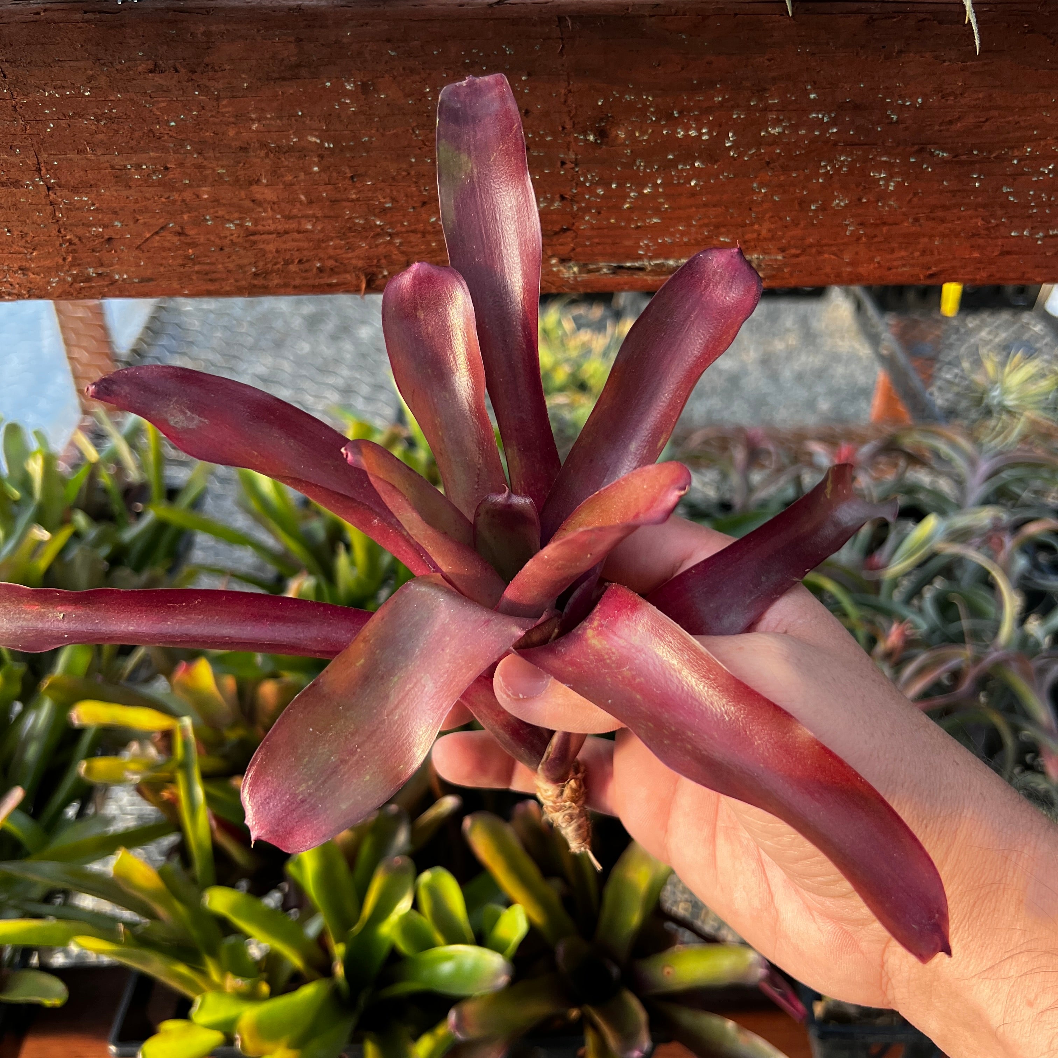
The camera depth at pixel (1035,147) is 0.287 metres.
The depth gap between pixel (782,739) and the farther pixel (313,183) is 0.087 metres.
Seen from the camera, the pink-tinged plant leaf at (497,261) lies at a depth of 0.254 metres.
